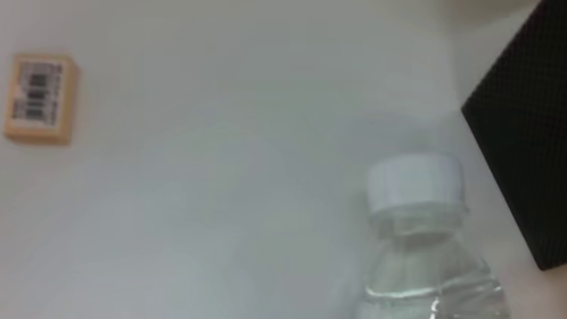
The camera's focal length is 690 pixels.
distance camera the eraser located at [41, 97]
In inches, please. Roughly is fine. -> 10 inches
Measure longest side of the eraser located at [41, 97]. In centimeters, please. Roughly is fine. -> 3 centimeters
